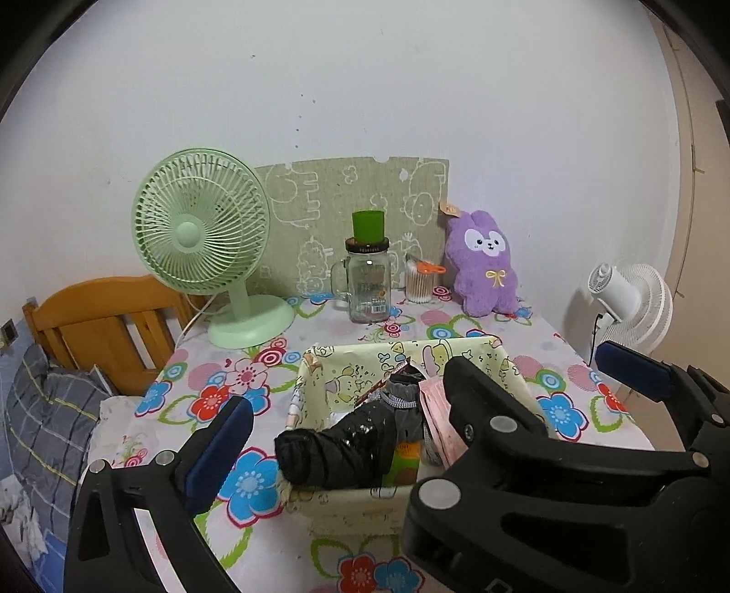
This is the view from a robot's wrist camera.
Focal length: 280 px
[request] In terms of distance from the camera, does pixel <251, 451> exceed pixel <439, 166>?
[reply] No.
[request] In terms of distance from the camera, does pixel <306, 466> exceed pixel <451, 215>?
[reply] No.
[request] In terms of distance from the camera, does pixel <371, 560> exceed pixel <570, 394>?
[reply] No.
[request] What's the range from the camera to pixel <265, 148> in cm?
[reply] 44.1cm.
